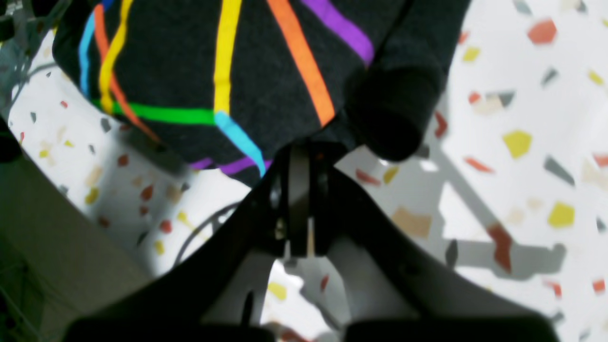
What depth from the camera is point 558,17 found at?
0.118 m

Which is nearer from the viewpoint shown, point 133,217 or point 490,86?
point 490,86

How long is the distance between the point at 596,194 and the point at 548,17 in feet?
0.278

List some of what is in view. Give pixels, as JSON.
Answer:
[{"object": "printed fabric", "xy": [214, 71]}]

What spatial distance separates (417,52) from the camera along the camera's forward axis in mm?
132

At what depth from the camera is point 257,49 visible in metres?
0.135

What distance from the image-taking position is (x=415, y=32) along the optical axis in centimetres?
13.2

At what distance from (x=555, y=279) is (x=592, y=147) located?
0.208 ft

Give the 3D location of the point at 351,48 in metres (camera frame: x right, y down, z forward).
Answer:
(0.024, -0.064, 0.134)

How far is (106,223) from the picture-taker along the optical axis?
0.187 m

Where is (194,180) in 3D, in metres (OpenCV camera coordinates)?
(-0.073, 0.006, 0.173)

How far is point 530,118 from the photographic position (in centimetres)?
12.2

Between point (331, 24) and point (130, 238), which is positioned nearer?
point (331, 24)

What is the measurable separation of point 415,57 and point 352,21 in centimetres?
3.7

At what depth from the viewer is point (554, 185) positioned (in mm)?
121

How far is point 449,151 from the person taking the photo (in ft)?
0.439

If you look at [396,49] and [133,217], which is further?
[133,217]
